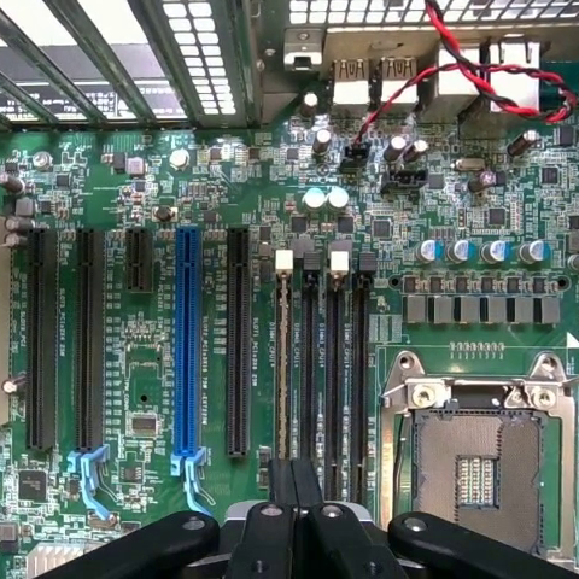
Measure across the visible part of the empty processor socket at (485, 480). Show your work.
True size ≈ 4.8 cm
Endpoints: (417, 479), (538, 481)
Size in pixels = √((538 - 417)² + (481 - 479)²) = 121 px
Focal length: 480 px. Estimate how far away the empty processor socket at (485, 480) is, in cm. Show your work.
Depth = focal length × true size / size in pixels = 480 × 4.8 / 121 = 19.0 cm
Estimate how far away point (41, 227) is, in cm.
19.0
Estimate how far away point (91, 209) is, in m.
0.199
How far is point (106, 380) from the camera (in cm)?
19.8
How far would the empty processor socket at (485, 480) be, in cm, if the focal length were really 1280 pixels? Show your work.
Depth = focal length × true size / size in pixels = 1280 × 4.8 / 121 = 50.8 cm
